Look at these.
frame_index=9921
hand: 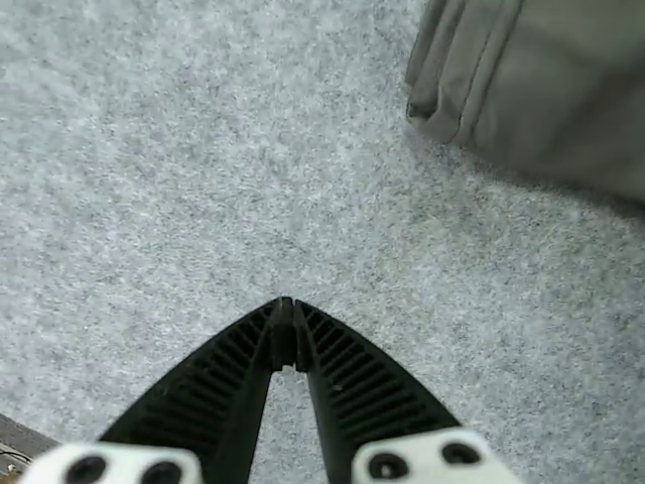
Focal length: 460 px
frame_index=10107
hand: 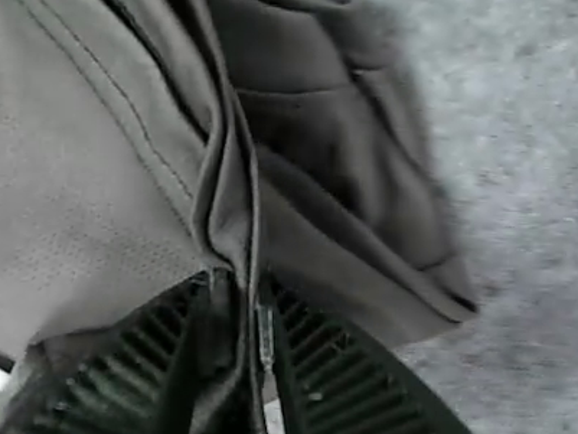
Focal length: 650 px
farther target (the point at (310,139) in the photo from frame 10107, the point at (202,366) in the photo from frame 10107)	the point at (310,139) in the photo from frame 10107
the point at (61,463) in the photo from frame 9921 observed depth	2.8 inches
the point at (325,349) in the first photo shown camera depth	4.4 inches
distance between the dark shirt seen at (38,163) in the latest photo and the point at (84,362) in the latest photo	3.6 inches
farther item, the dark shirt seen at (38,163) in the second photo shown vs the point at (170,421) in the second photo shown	the dark shirt seen at (38,163) in the second photo shown
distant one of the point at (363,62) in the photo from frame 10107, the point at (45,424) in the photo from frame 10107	the point at (363,62) in the photo from frame 10107
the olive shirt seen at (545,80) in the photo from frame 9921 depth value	6.5 inches
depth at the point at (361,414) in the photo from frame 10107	3.7 inches
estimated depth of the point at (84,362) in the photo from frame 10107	3.9 inches
